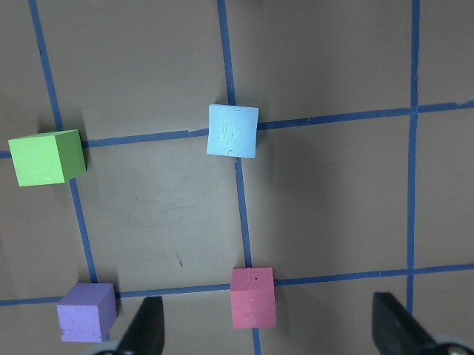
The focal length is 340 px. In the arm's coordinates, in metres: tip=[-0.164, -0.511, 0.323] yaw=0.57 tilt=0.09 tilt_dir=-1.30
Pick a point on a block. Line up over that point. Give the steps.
Block: at (47, 158)
Going straight down, the gripper lands at: (255, 173)
Offset right in the image: about -0.255 m
Offset up in the image: about 0.036 m
Image right, in the arm's axes = (cos(yaw), sin(yaw)) = (cos(0.57), sin(0.57)) = (0.842, 0.540)
Image up, in the arm's axes = (-sin(yaw), cos(yaw)) = (-0.540, 0.842)
Move = offset right * image right + offset up * image up = -0.255 * (0.842, 0.540) + 0.036 * (-0.540, 0.842) = (-0.234, -0.107) m
Goal = tip + move = (-0.164, -0.511) + (-0.234, -0.107) = (-0.398, -0.618) m
Distance to move = sqrt((-0.234)^2 + (-0.107)^2) = 0.257 m
Lined up before moving (within 0.02 m)? 0.257 >= 0.02, so no
